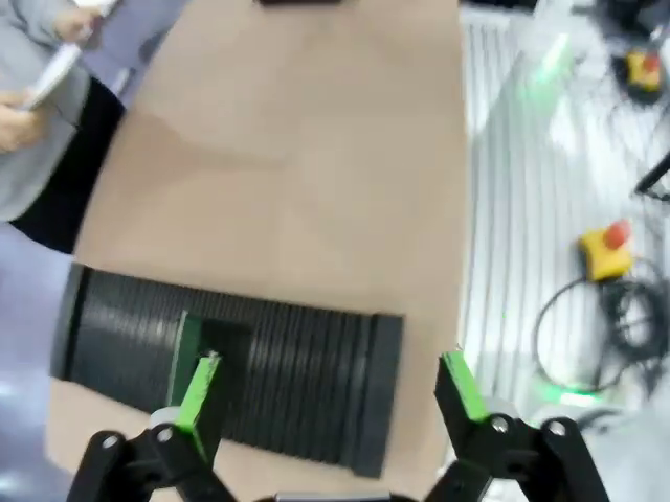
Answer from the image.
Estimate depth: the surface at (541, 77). about 66.5 centimeters
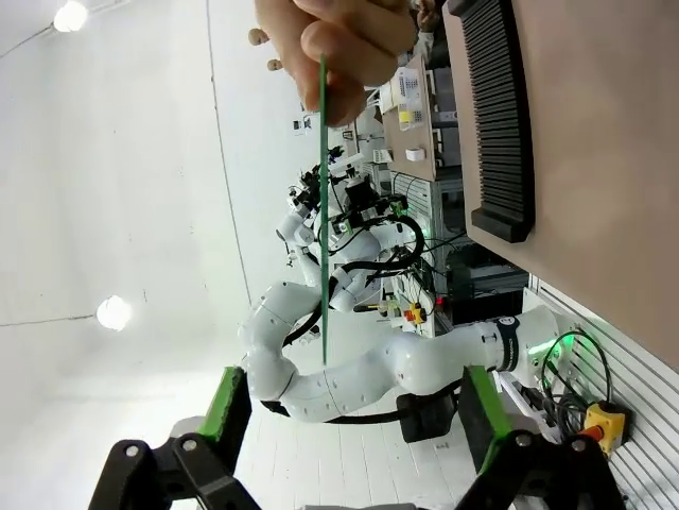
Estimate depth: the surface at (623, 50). about 29.5 centimeters
